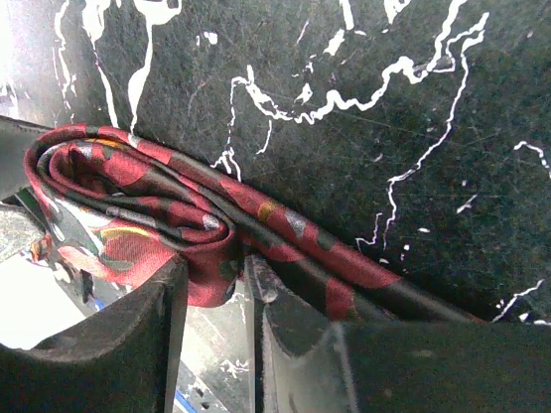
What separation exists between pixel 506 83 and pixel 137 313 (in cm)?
8.3

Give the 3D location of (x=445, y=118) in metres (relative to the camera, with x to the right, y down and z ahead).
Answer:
(0.034, -0.017, 0.089)

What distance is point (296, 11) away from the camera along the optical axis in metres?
0.097

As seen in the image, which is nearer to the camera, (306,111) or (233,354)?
(306,111)

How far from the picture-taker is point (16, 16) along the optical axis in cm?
18.1

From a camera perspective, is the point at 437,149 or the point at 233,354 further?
the point at 233,354

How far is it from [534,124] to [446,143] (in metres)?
0.016

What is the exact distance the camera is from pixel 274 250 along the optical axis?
0.130 meters

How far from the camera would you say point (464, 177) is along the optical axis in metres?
0.093

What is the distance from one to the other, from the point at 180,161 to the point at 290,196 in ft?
0.146

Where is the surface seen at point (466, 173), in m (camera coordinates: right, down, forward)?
(0.039, -0.007, 0.092)

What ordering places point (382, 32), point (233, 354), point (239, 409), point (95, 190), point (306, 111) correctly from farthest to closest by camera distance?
point (239, 409) > point (233, 354) > point (95, 190) > point (306, 111) > point (382, 32)

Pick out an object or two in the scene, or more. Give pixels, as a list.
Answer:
- tie (144,193)

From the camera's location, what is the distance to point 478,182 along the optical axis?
0.300ft

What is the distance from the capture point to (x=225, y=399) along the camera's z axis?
251 millimetres

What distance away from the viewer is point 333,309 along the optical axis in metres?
0.120

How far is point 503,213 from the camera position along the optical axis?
0.091 meters

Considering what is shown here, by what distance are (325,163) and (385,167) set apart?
0.017m
